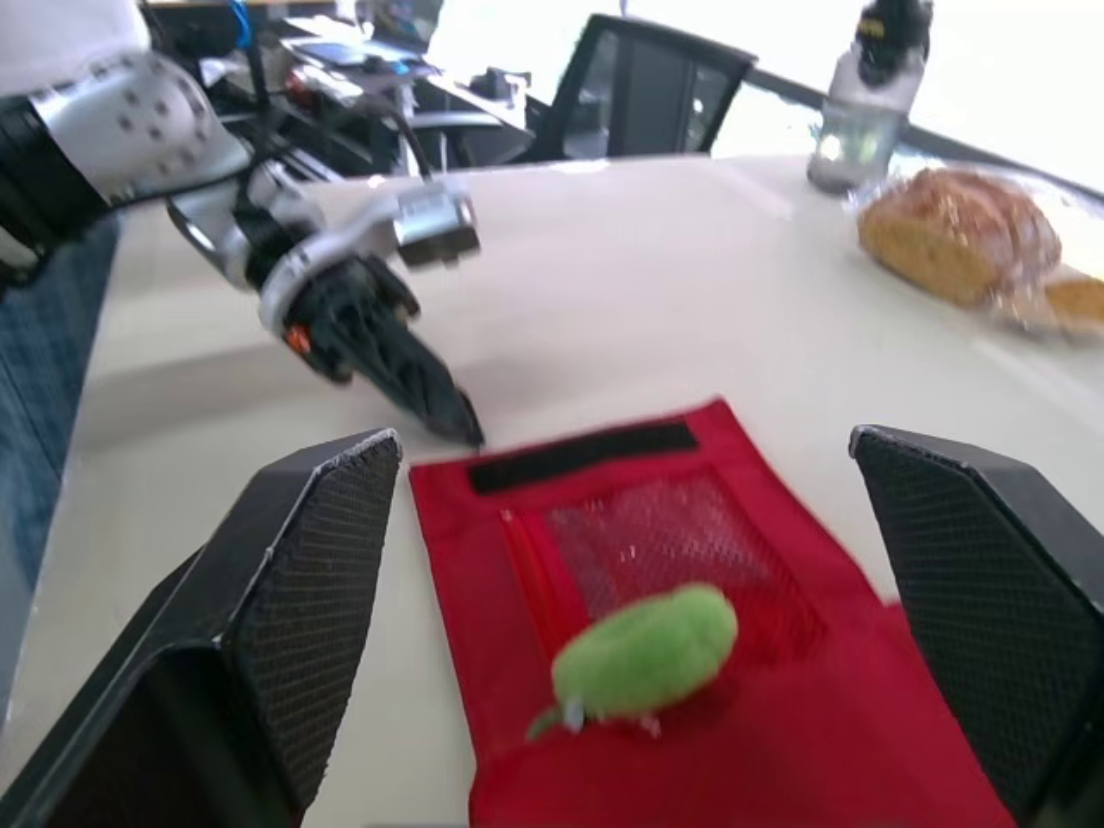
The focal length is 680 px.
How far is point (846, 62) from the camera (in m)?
0.645
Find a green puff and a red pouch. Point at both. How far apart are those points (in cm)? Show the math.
Green puff: at (661, 647), depth ≈ 21.2 cm
Red pouch: at (514, 578), depth ≈ 28.0 cm
Difference across the image ≈ 5.1 cm
Depth difference = 28.0 − 21.2 = 6.8 cm
Straight-line distance = √(difference across the image² + depth difference²) = √(5.1² + 6.8²) = 8.5 cm
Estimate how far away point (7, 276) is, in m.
0.314
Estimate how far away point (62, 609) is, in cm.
26.2
